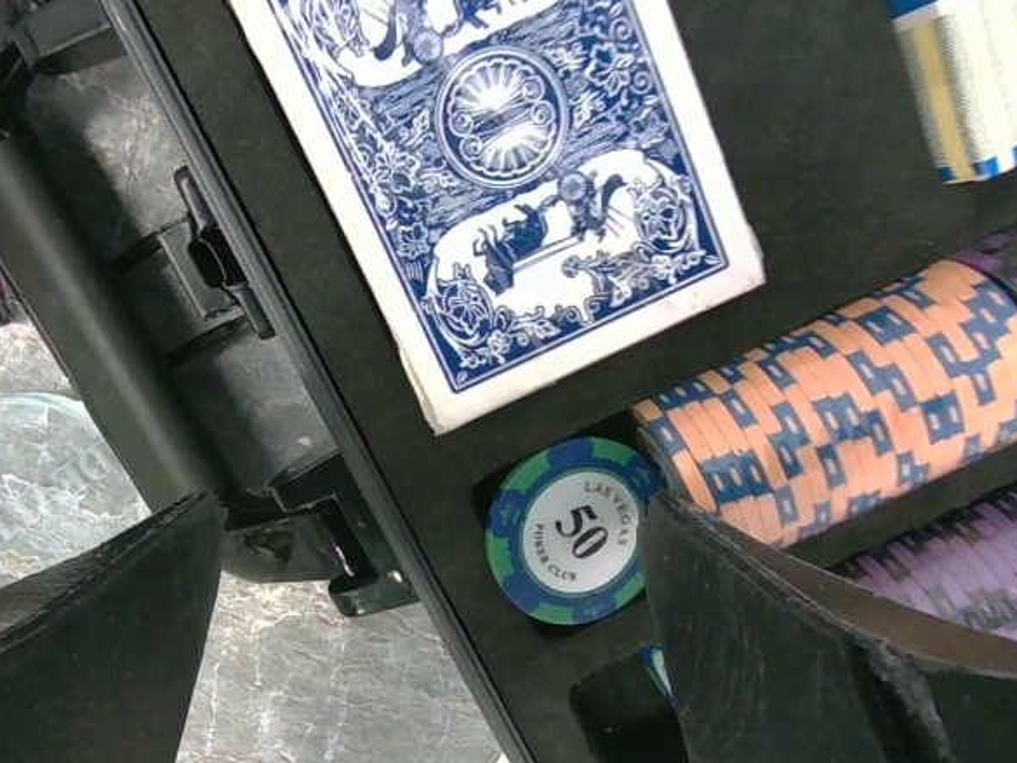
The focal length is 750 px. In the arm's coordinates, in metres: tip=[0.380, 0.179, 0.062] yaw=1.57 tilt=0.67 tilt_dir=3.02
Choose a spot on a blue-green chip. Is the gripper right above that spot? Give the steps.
Blue-green chip: pixel (572, 499)
Going straight down, the gripper lands at: (429, 503)
Offset right in the picture ~ 0.028 m
Offset up in the picture ~ 0.000 m
Picture right, in the arm's axes = (cos(yaw), sin(yaw)) = (cos(1.57), sin(1.57)) = (0.001, 1.000)
Picture up, in the arm's axes = (-sin(yaw), cos(yaw)) = (-1.000, 0.001)
Move = offset right * picture right + offset up * picture up = 0.028 * (0.001, 1.000) + 0.000 * (-1.000, 0.001) = (0.000, 0.028) m
Goal = tip + move = (0.380, 0.179) + (0.000, 0.028) = (0.380, 0.207) m
Distance to move = sqrt(0.000**2 + 0.028**2) = 0.028 m
Lined up (within 0.02 m)? 0.028 >= 0.02, so no
